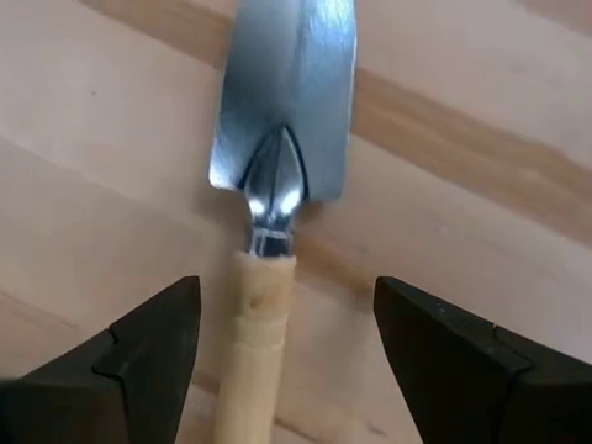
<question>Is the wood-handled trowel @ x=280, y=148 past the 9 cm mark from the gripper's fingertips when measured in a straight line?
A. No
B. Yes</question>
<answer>A.</answer>
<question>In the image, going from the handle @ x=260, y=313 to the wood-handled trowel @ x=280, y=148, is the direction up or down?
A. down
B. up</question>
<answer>B.</answer>
